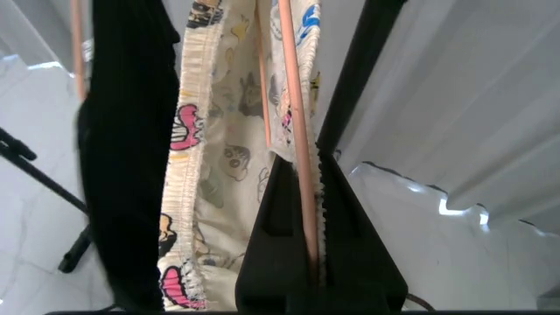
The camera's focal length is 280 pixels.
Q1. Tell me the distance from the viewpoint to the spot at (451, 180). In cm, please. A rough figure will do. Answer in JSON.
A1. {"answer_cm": 120}

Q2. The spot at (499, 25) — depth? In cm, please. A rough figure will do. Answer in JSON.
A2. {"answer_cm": 69}

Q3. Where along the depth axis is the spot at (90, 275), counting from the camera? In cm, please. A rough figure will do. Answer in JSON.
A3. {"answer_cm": 100}

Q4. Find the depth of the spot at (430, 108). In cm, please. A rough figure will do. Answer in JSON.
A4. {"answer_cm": 95}

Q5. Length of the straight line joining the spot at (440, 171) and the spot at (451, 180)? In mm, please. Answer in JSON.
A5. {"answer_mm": 73}

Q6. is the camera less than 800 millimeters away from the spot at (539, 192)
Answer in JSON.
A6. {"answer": false}

